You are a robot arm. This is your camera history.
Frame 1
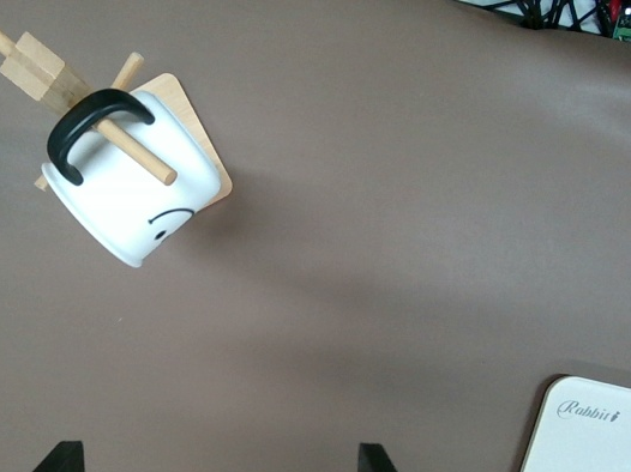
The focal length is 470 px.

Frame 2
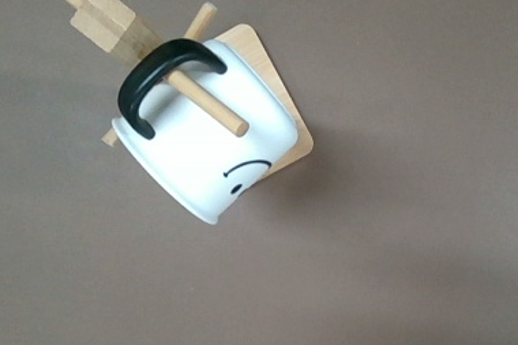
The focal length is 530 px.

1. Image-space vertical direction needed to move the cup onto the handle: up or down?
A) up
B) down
A)
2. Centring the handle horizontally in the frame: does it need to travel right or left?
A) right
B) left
A)
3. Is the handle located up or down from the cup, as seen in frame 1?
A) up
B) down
A)
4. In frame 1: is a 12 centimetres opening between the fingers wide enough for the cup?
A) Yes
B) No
A)
